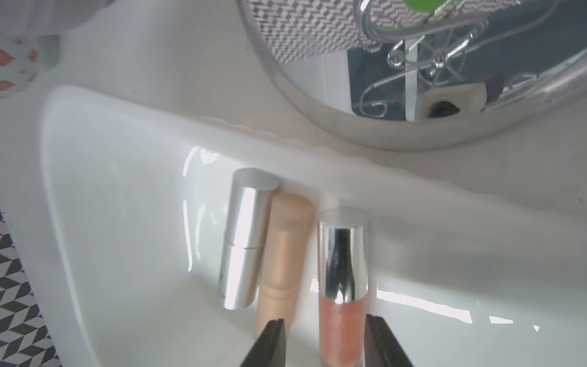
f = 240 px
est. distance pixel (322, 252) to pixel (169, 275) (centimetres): 12.7
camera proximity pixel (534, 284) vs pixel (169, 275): pixel (534, 284)
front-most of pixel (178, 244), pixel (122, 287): pixel (122, 287)
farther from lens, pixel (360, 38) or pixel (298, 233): pixel (298, 233)
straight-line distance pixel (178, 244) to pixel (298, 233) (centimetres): 10.2
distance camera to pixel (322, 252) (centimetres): 10.4
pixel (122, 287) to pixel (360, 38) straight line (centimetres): 17.9
